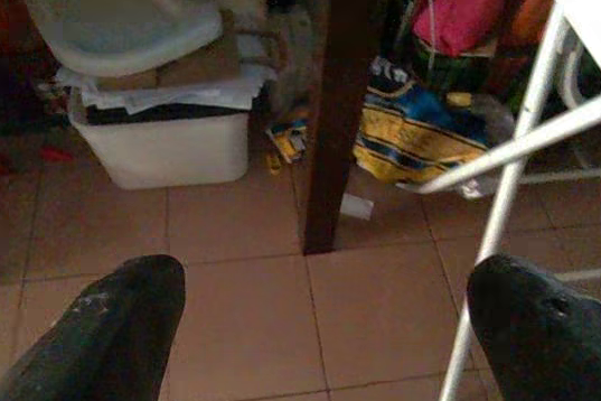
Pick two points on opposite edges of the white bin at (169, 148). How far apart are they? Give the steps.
Physical size ≈ 31.7 cm
Edges: (84, 137), (247, 158)
Apparent size = √((247 - 84)² + (158 - 137)²) = 164 px
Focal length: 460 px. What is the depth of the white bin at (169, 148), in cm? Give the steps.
Depth = focal length · physical size / apparent size = 460 · 31.7 / 164 = 88.9 cm
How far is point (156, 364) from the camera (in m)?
0.083
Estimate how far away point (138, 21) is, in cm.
80.4
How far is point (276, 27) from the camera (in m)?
0.935
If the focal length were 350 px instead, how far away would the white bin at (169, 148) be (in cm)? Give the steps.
Depth = focal length · physical size / apparent size = 350 · 31.7 / 164 = 67.7 cm
